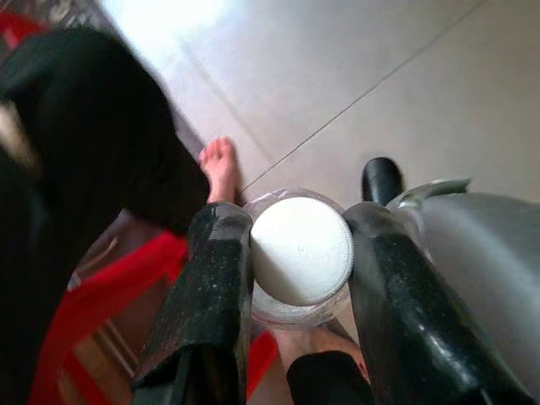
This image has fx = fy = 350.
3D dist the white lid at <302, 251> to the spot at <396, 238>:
23 millimeters
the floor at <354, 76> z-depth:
641 millimeters
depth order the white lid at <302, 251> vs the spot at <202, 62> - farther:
the spot at <202, 62>
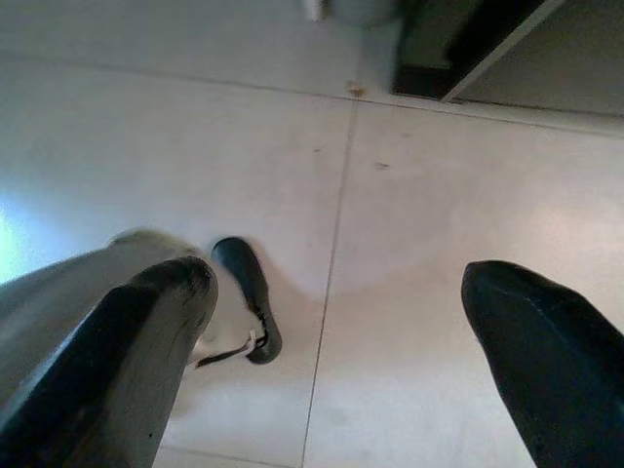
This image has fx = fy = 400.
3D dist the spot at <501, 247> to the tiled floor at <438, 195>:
132 millimeters
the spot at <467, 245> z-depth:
620 millimeters
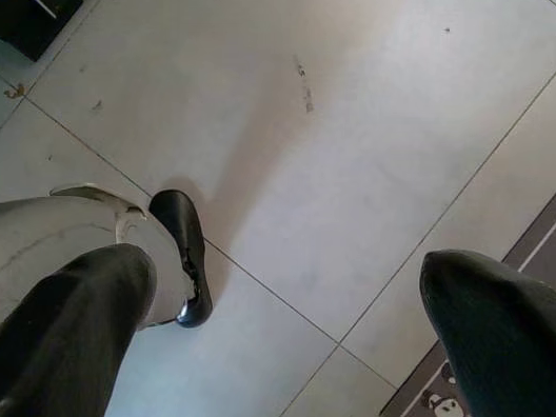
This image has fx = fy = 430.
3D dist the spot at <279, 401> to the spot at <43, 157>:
502 millimeters
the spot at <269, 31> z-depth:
604 millimeters
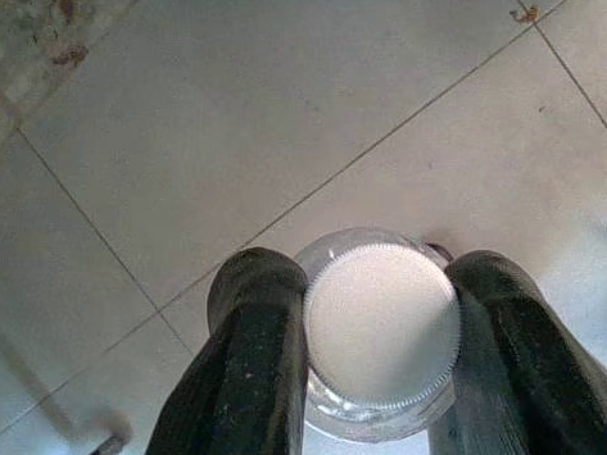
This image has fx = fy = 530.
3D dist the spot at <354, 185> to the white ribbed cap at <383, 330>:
574 millimeters
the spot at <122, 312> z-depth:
756 millimeters
